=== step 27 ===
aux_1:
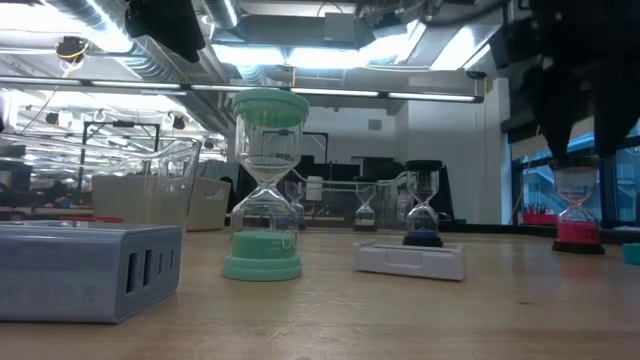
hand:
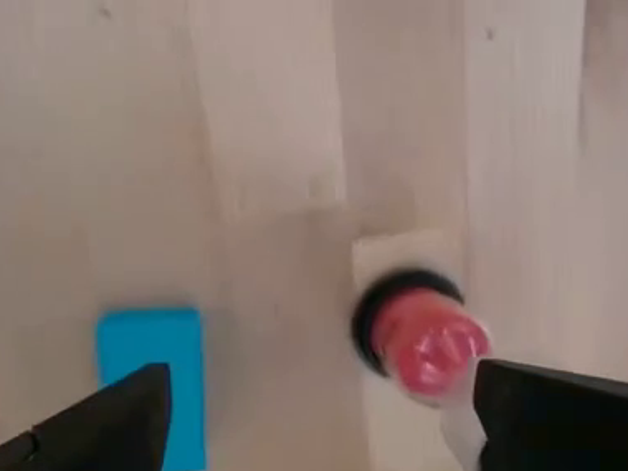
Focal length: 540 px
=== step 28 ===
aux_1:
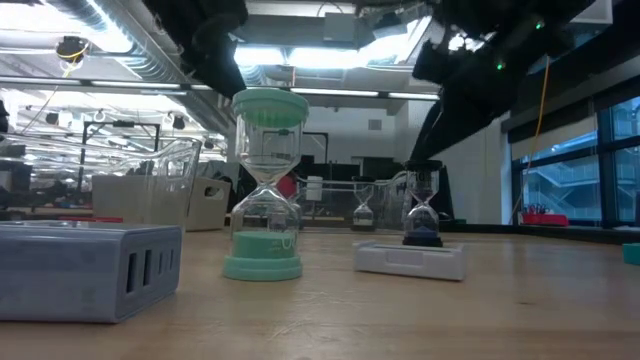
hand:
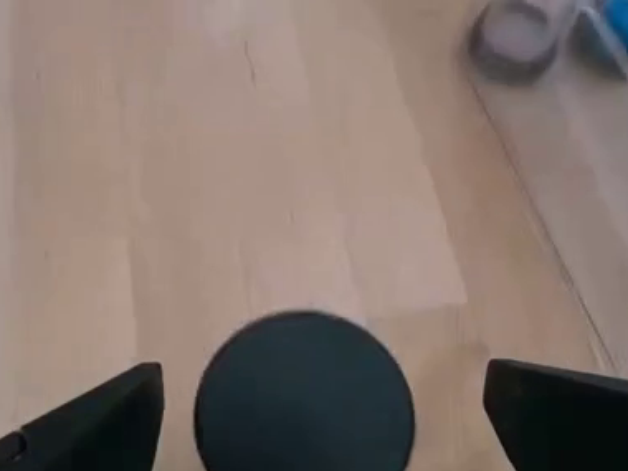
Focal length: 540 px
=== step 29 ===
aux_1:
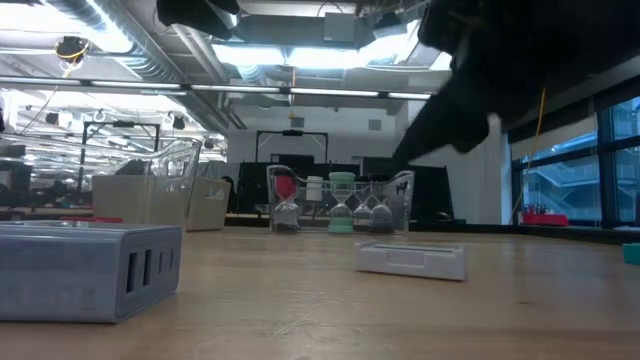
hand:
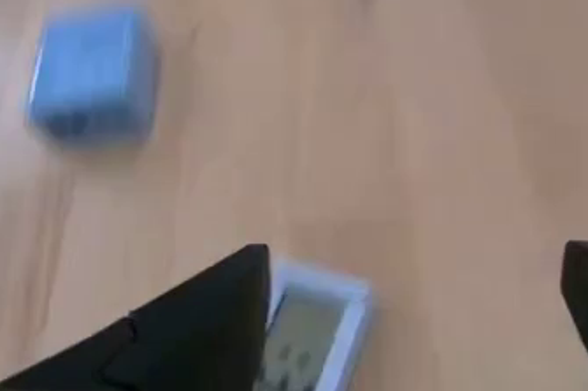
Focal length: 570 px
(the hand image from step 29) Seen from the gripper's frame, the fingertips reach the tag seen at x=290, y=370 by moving 36 mm to the left, 66 mm down and 51 mm forward.
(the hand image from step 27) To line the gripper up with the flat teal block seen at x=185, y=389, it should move 44 mm to the left and 41 mm down.
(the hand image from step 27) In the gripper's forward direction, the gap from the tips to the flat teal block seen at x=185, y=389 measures 70 mm.
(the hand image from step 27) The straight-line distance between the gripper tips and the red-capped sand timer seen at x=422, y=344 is 77 mm.
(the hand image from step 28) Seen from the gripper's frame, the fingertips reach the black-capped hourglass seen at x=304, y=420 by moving 6 mm to the left, 7 mm down and 2 mm back.
